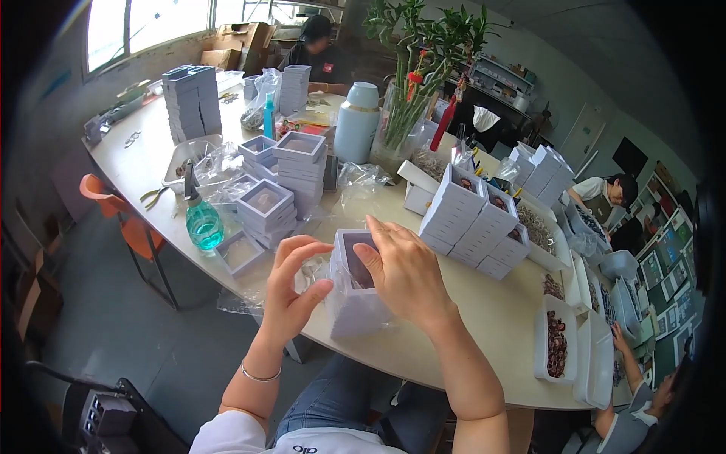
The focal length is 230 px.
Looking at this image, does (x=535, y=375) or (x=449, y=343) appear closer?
(x=449, y=343)

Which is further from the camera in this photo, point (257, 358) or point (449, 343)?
point (257, 358)

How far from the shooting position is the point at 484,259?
52.3 cm

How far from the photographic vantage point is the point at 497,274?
1.731ft

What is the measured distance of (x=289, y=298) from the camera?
0.240 metres

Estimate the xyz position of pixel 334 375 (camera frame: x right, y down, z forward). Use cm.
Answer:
(-5.4, 37.6, 54.9)

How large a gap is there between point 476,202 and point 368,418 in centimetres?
59.2

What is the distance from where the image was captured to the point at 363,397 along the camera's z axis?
1.722 feet

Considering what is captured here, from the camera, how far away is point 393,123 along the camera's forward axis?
571 millimetres

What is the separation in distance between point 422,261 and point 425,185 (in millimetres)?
394

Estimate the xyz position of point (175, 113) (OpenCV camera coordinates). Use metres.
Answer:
(-0.628, -0.427, 0.550)

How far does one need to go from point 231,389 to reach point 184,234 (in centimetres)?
38.3

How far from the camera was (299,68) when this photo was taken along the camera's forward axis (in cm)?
69.8

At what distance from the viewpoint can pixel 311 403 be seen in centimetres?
47.1

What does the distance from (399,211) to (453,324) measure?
448mm

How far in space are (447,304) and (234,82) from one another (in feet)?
5.120

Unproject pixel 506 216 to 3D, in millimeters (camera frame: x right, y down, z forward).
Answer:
(309, -40, 402)

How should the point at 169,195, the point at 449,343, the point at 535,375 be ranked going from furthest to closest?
the point at 169,195 > the point at 535,375 > the point at 449,343

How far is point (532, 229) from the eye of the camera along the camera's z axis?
25.14 inches

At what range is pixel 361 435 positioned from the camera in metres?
0.358

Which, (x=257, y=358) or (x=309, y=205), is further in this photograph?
(x=309, y=205)

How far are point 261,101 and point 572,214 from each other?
1.431m

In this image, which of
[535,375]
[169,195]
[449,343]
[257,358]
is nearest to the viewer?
[449,343]
